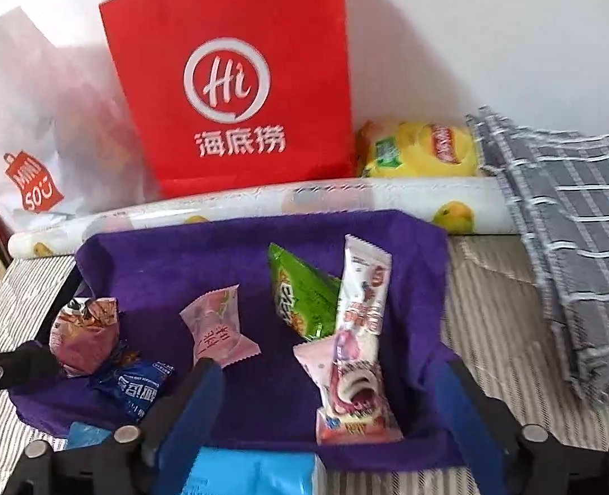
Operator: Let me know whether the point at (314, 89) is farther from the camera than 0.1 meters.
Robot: Yes
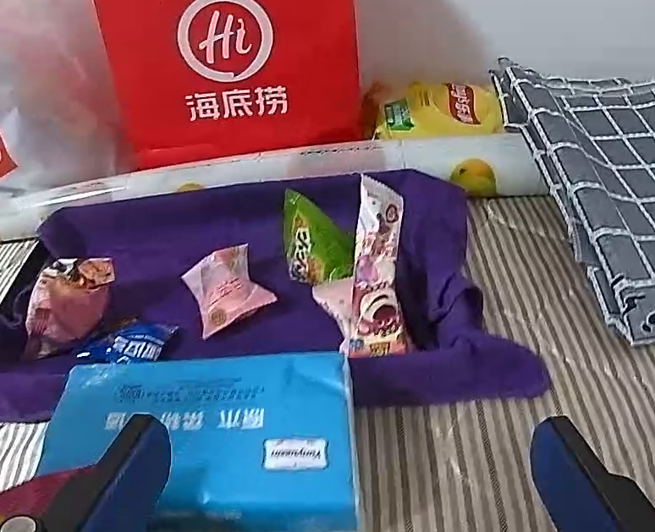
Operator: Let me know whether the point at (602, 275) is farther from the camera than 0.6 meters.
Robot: No
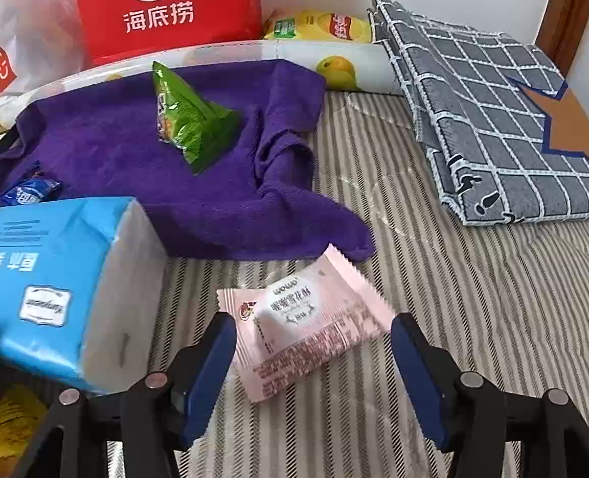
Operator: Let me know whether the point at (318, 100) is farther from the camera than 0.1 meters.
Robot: Yes
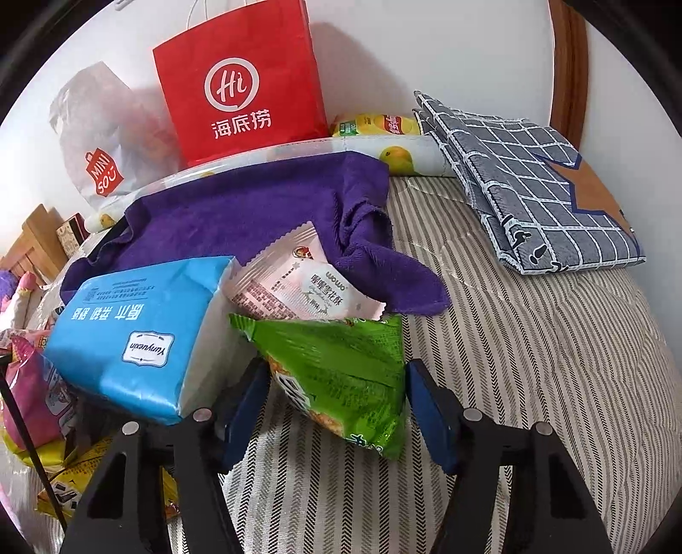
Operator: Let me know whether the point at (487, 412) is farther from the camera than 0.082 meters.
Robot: Yes
